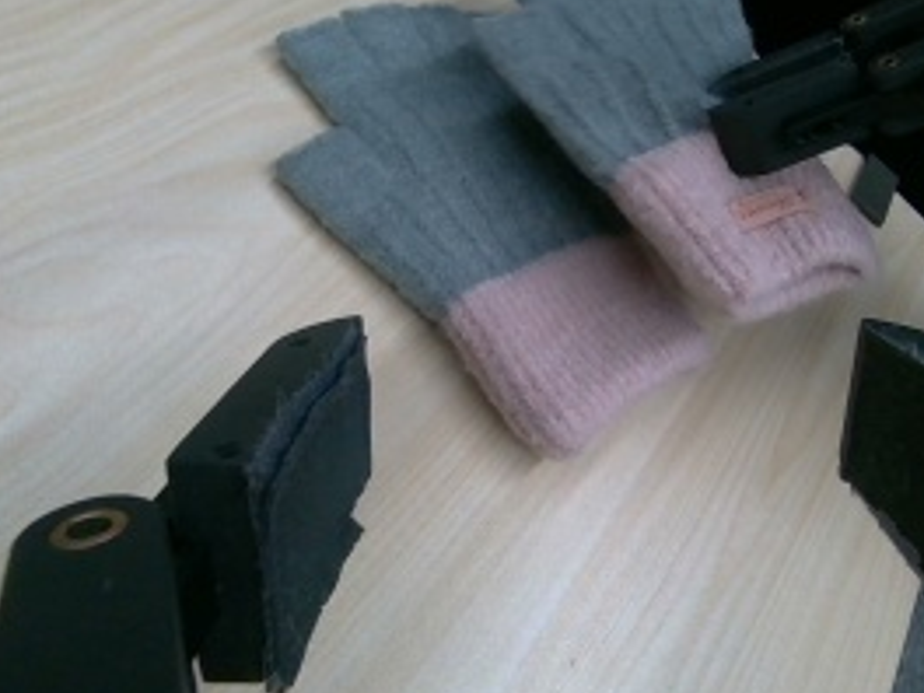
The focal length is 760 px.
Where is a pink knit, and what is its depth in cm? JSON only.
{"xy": [575, 334], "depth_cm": 21.7}
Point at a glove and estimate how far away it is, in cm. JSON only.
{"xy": [435, 180], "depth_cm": 22.9}
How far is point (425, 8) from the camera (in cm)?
26.2
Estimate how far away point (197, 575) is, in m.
0.07
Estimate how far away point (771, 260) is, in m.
0.21
